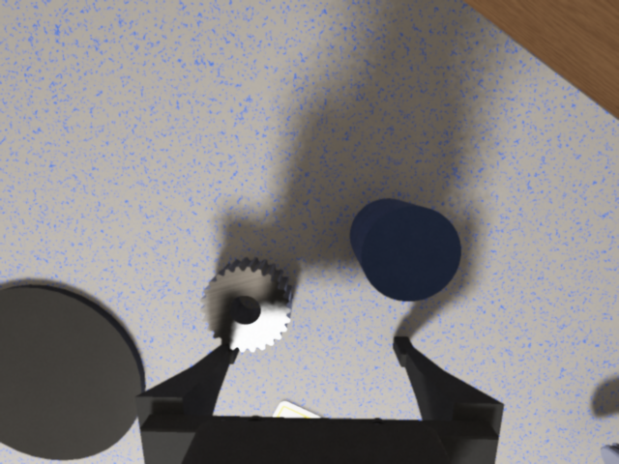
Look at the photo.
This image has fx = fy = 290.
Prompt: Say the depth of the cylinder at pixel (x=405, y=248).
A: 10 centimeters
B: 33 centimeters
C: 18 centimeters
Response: A

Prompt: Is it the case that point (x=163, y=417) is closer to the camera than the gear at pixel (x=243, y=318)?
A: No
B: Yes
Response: B

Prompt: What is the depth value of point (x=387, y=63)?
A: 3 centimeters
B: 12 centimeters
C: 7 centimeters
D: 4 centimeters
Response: B

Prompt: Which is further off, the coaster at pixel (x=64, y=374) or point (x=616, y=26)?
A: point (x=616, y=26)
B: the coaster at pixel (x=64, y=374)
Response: A

